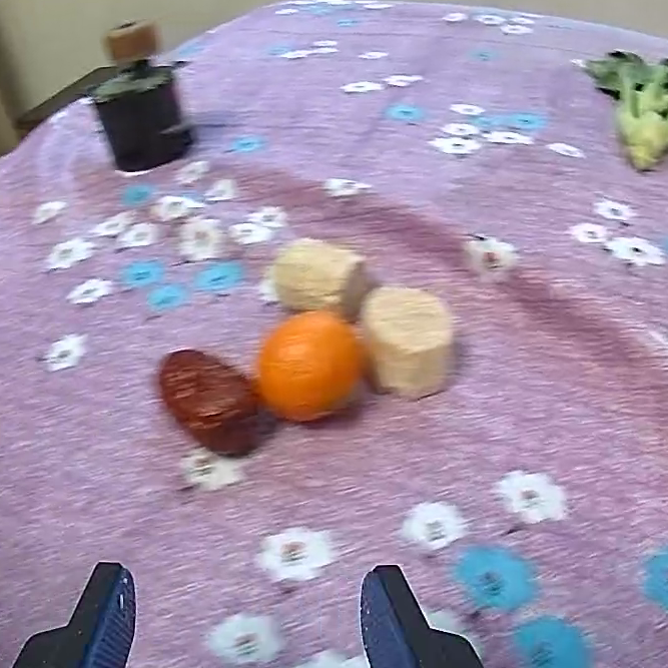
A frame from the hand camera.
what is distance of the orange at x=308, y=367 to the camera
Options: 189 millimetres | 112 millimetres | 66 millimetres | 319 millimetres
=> 189 millimetres
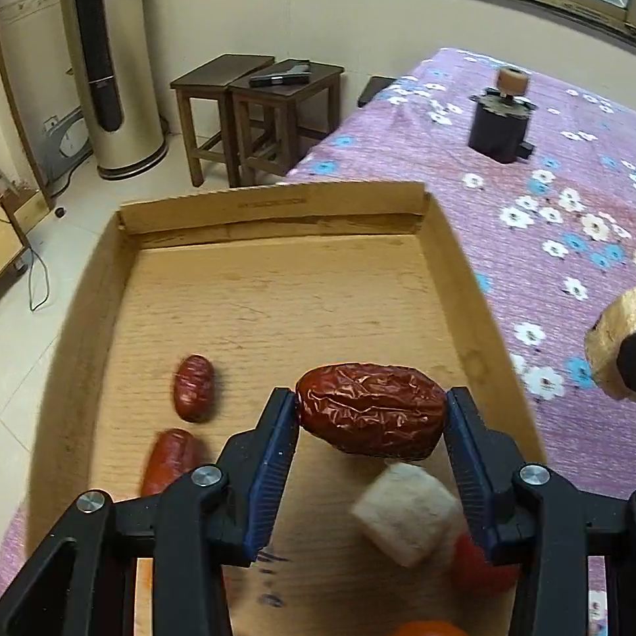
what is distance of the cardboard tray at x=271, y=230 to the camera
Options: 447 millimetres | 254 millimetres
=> 254 millimetres
